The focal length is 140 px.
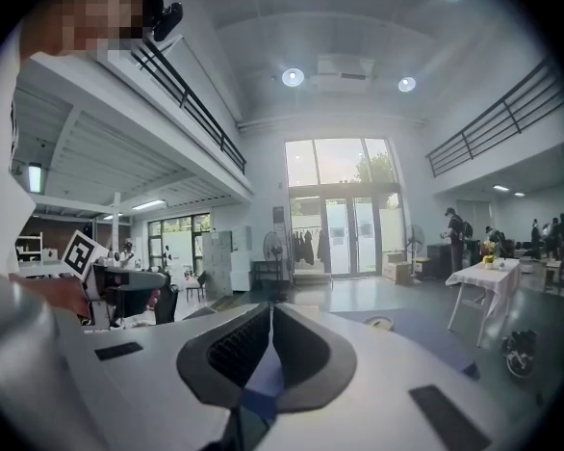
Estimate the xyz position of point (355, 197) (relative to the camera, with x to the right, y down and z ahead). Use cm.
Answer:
(222.3, -85.8, 412.4)

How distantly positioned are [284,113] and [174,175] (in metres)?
3.69

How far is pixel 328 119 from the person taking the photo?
398.5 centimetres

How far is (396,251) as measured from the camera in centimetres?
386.2

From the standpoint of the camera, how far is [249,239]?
3.90 meters

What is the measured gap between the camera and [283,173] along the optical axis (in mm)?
4077

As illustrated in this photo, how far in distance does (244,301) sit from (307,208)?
9.699ft

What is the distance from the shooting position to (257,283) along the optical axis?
3.75 m

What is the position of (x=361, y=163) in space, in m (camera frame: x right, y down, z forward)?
(2.560, -1.992, 4.196)

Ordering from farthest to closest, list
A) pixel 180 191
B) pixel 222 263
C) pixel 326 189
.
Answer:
pixel 326 189
pixel 222 263
pixel 180 191

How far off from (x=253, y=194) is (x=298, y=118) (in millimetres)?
2731

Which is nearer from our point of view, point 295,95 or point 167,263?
point 295,95

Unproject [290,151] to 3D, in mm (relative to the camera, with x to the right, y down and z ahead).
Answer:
(280, -2363, 4388)

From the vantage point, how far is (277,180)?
4067 millimetres

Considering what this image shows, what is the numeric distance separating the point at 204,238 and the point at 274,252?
2.15m

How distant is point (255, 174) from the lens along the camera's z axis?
13.562 feet

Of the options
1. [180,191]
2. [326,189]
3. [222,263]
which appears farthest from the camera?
[326,189]

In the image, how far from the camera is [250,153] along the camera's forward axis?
13.814 feet

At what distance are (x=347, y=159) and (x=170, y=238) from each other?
6678mm

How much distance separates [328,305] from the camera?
2560 millimetres

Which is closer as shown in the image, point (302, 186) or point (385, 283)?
point (385, 283)

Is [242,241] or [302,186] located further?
[302,186]

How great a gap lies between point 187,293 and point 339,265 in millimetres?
4331
